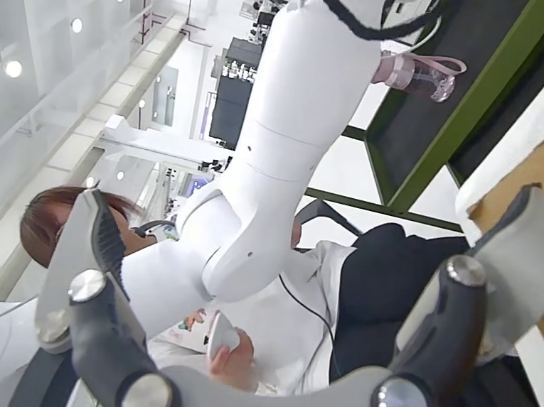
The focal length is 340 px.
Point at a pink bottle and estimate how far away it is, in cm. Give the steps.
Pixel: (428, 77)
Edges: (413, 94), (424, 56)
Size in pixels = sqrt((424 - 413)^2 + (94 - 56)^2) = 40 px
Actual size ≈ 8.6 cm
Distance from the camera = focal length * actual size / size in pixels = 340 * 8.6 / 40 = 73.1 cm
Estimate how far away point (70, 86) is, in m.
5.133
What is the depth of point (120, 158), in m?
5.522
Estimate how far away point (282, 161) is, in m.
0.286
